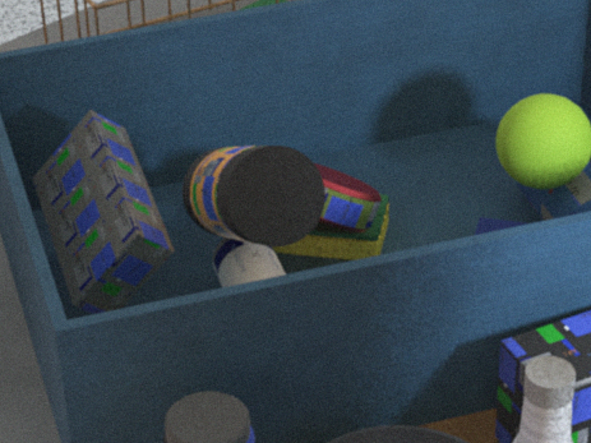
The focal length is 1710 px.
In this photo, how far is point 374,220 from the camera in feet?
4.968

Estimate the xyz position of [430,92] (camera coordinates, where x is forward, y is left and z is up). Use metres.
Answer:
(1.654, -0.130, 0.124)

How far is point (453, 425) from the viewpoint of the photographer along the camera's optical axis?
4.399 ft

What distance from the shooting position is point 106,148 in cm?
143.2

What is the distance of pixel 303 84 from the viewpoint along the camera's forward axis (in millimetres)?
1604

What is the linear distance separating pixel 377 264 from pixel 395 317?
5.4 cm

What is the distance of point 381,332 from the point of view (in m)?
1.274

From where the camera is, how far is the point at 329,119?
1635 millimetres

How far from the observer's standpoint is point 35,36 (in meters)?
1.866

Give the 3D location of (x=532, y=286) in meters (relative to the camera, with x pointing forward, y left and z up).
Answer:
(1.294, -0.179, -0.049)

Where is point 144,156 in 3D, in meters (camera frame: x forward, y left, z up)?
(1.595, 0.141, 0.061)

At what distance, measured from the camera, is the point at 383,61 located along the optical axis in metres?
1.617

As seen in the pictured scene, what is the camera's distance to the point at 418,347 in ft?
4.246
